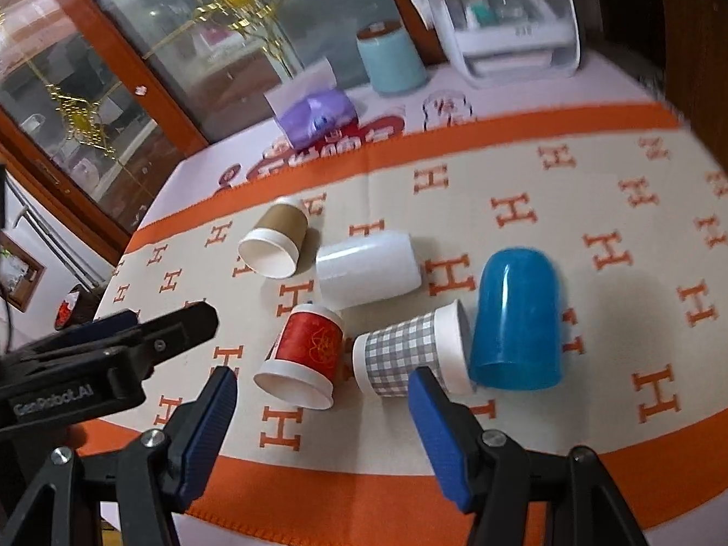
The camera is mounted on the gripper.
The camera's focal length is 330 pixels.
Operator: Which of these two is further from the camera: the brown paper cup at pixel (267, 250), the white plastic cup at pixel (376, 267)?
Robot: The brown paper cup
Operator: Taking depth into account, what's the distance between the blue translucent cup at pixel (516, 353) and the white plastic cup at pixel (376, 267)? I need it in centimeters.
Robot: 14.6 centimeters
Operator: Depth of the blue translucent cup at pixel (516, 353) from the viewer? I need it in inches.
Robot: 7.4 inches
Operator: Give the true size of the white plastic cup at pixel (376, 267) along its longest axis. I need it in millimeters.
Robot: 92 millimeters
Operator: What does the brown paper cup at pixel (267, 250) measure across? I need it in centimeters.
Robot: 6.4 centimeters
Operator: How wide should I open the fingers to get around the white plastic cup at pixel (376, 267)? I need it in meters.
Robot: 0.064 meters
